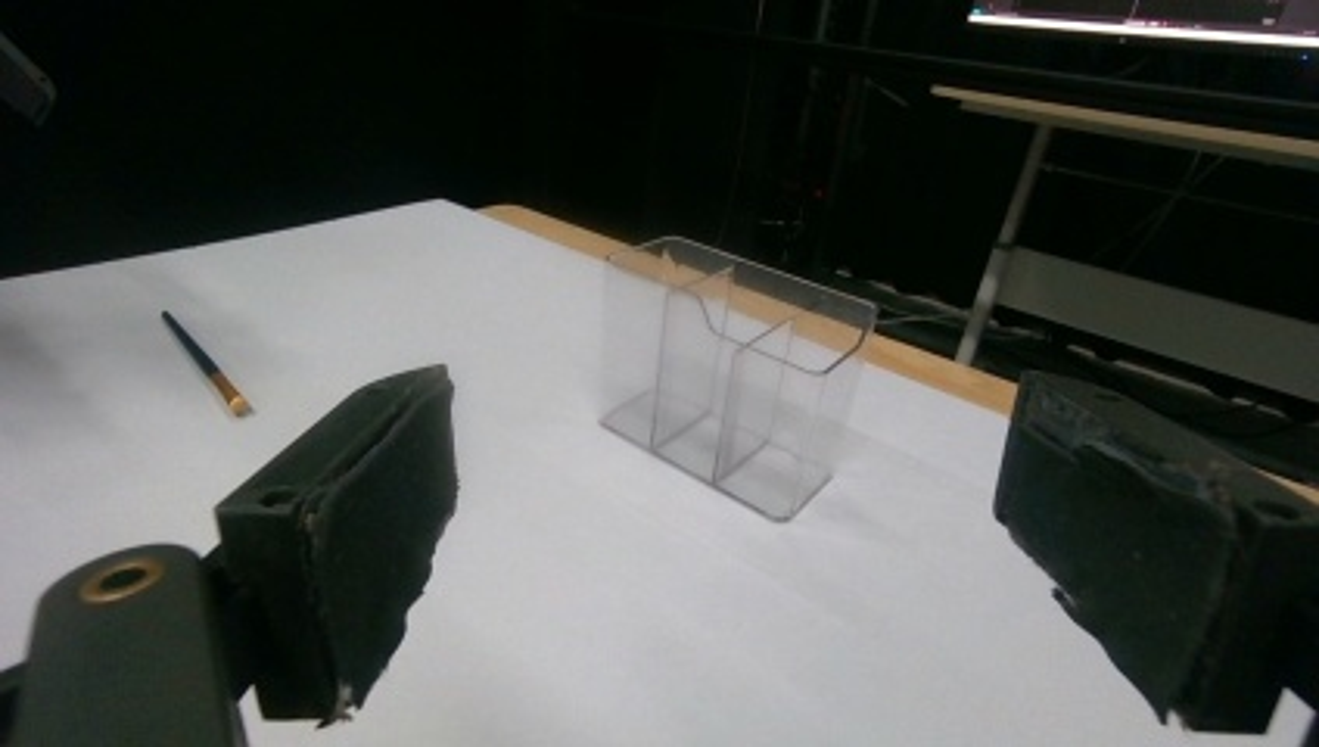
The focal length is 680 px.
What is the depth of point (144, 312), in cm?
46.1
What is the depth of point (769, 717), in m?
0.243
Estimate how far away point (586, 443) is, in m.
0.380
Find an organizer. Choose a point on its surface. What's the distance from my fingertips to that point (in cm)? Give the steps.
Where the fingertips would meet: pixel (711, 412), depth ~ 11.2 cm
Organizer: pixel (782, 365), depth ~ 29.9 cm
Ahead = object depth - fingertip depth = 29.9 - 11.2 = 18.7 cm
Right of the fingertips ~ 4.6 cm
Down from the fingertips ~ -1.0 cm
Distance = sqrt(ahead**2 + right**2 + down**2) = sqrt(18.7**2 + 4.6**2 + (-1.0)**2) = 19.3 cm
